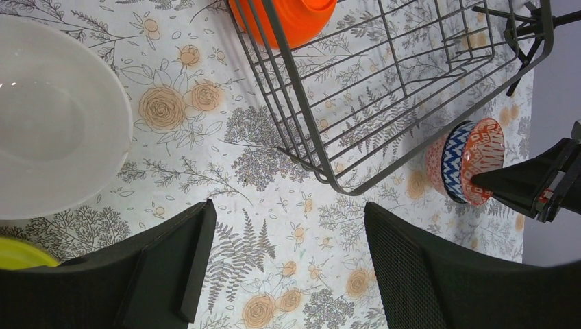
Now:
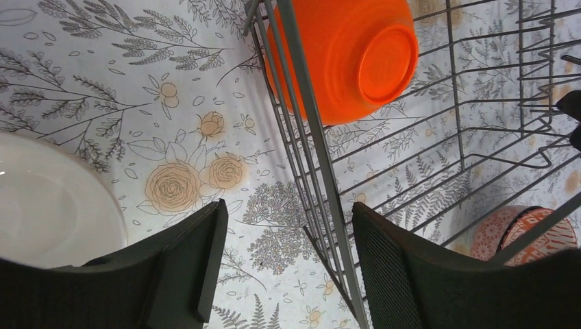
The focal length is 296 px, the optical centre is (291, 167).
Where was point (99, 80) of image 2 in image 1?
[92, 15]
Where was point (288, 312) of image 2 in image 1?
[275, 227]
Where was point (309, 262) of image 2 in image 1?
[287, 181]
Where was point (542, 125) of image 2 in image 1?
[468, 65]
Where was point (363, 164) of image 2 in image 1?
[321, 94]
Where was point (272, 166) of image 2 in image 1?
[243, 92]
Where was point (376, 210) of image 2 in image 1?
[338, 135]
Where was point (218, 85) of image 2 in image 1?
[191, 22]
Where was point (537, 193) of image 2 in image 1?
hidden
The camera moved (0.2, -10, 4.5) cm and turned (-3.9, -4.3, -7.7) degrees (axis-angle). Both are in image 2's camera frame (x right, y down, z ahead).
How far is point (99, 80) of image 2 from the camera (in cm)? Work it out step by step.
In image 1: (92, 15)
Lens distortion: small
With the camera's turn undone = (92, 15) rotated by (3.9, 4.3, 7.7) degrees = (138, -28)
Parallax in y = -28 - 80 = -108 px
Pixels from centre = -28 - 167 = -195 px
Depth = (focal length · move down - pixels from centre · move ahead) / parallax = (296 · (-10) - (-195) · 4.5) / (-108) = (-2960 - (-877.5)) / (-108) = -2082.5 / (-108) = 19.3 cm
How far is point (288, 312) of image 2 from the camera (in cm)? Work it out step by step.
In image 1: (275, 227)
Lens distortion: small
With the camera's turn undone = (275, 227) rotated by (3.9, 4.3, 7.7) degrees = (291, 205)
Parallax in y = 205 - 312 = -107 px
Pixels from centre = 205 - 167 = 38 px
Depth = (focal length · move down - pixels from centre · move ahead) / parallax = (296 · (-10) - 38 · 4.5) / (-107) = (-2960 - 171) / (-107) = -3131 / (-107) = 29.3 cm
